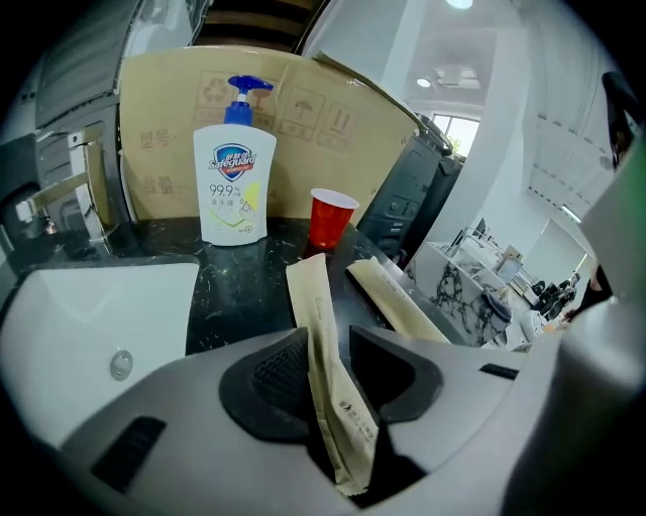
Identify whichever of the red cup @ column 330, row 216 and the spot at pixel column 443, row 309 lies farther from the camera. Tell me briefly.
Probably the spot at pixel column 443, row 309.
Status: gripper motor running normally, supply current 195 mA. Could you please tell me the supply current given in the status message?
The status message gives a supply current of 195 mA.
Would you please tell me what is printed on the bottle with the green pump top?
The bottle's pump top is actually blue, and its label reads "Safeguard" along with "99.9%".
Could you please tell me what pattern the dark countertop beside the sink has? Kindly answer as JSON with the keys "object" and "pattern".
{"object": "countertop", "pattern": "marbled, with light veins and flecks on black"}
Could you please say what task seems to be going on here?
The gripper seems to be picking up or placing a slim paper packet at a bathroom-style counter.
